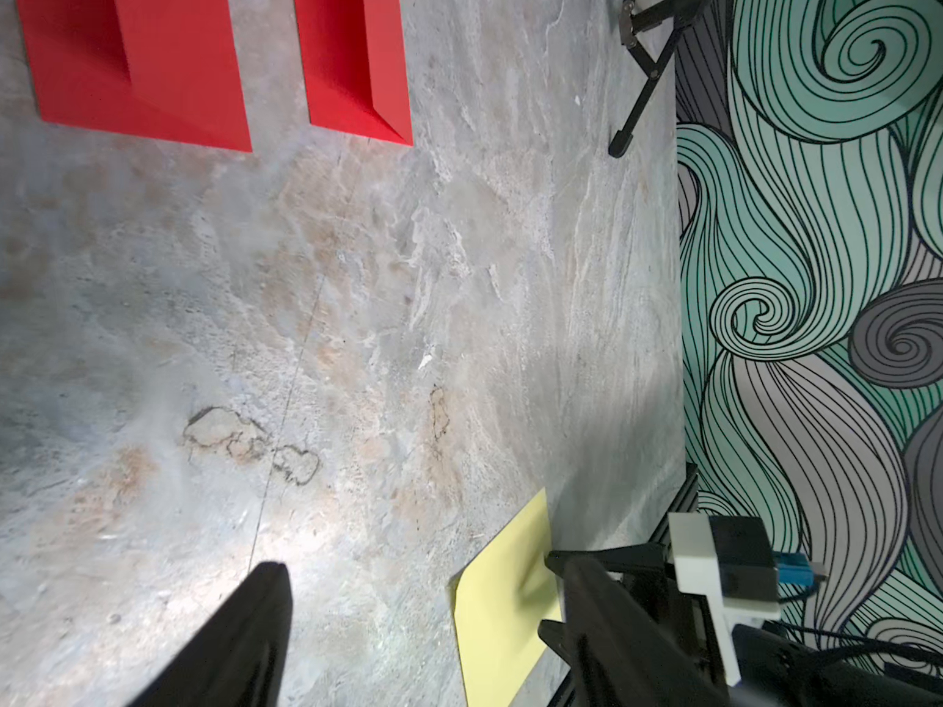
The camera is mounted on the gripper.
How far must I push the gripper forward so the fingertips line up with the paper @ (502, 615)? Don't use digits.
one hundred fourteen millimetres

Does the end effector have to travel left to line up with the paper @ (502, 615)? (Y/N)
N

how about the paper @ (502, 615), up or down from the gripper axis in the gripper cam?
down

